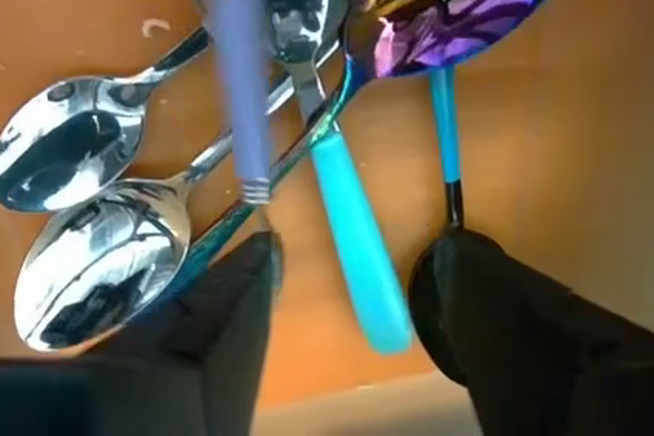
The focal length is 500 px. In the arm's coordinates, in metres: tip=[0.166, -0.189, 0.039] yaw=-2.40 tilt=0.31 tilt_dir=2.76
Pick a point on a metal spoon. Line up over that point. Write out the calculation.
Metal spoon: pixel (68, 140)
Spot straight below the gripper: (324, 141)
Error right in the picture ~ -0.066 m
Error up in the picture ~ 0.012 m
Picture right, in the arm's axes = (cos(yaw), sin(yaw)) = (cos(-2.40), sin(-2.40)) = (-0.737, -0.675)
Picture up, in the arm's axes = (-sin(yaw), cos(yaw)) = (0.675, -0.737)
Move = error right * picture right + error up * picture up = -0.066 * (-0.737, -0.675) + 0.012 * (0.675, -0.737) = (0.057, 0.036) m
Goal = tip + move = (0.166, -0.189) + (0.057, 0.036) = (0.223, -0.153) m
Length of the move = sqrt(0.057**2 + 0.036**2) = 0.067 m
Already lined up (within 0.02 m)? 0.067 >= 0.02, so no
